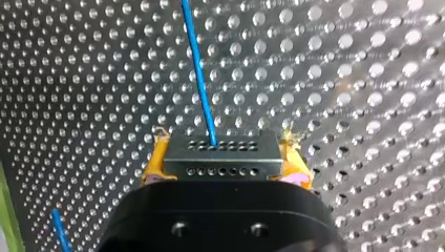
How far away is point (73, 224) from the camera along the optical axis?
15.93 inches

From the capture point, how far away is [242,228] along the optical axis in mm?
73

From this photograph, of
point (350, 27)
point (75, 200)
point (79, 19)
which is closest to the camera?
point (350, 27)

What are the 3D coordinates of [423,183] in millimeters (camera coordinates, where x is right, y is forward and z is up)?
(139, 221, -34)

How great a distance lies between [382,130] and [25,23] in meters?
0.360

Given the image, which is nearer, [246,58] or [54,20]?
[246,58]

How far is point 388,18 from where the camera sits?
199mm

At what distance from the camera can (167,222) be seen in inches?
2.93

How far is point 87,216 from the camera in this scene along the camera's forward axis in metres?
0.388

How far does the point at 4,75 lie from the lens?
37.2 cm

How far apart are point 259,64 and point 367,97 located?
0.080 metres

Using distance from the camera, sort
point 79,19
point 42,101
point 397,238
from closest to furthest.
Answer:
point 397,238, point 79,19, point 42,101

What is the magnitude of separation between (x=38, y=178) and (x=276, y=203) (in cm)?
41.2

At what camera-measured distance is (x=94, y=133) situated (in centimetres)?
33.9

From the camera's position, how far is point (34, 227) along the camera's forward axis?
444 millimetres

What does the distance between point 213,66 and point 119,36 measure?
0.098 meters

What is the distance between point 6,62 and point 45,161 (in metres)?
0.122

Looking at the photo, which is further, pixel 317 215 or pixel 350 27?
pixel 350 27

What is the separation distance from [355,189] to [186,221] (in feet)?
0.662

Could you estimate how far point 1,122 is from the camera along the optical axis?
40.3 centimetres

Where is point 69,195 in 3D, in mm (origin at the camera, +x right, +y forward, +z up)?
(-189, 389, -75)

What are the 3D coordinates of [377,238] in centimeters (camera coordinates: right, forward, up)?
(11.9, 24.7, -8.1)

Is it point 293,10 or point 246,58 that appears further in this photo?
point 246,58
